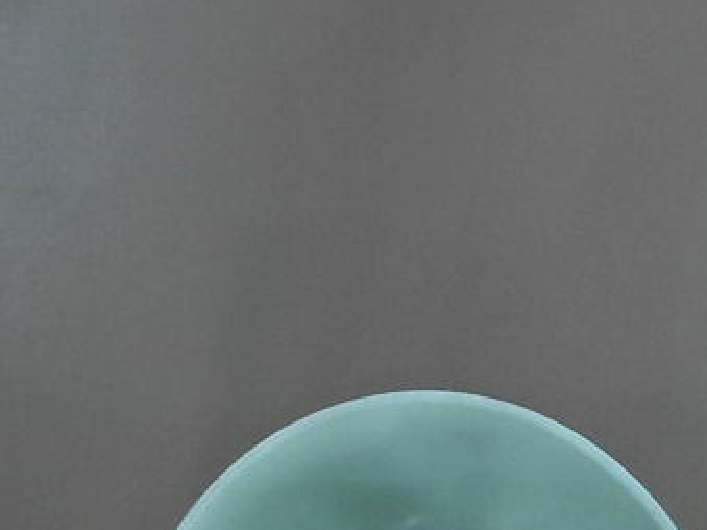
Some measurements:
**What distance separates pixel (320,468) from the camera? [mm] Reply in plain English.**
Pixel (320,468) appears at a camera distance of 246 mm.

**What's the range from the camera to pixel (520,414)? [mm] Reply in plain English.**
The z-distance from the camera to pixel (520,414) is 228 mm.

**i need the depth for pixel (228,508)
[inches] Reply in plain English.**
The z-distance from the camera to pixel (228,508) is 9.4 in.

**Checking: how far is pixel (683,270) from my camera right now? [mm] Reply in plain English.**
Seen from the camera, pixel (683,270) lies at a depth of 300 mm.

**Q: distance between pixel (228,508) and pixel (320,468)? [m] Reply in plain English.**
The segment joining pixel (228,508) and pixel (320,468) has a length of 0.026 m.

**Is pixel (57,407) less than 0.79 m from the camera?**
Yes.

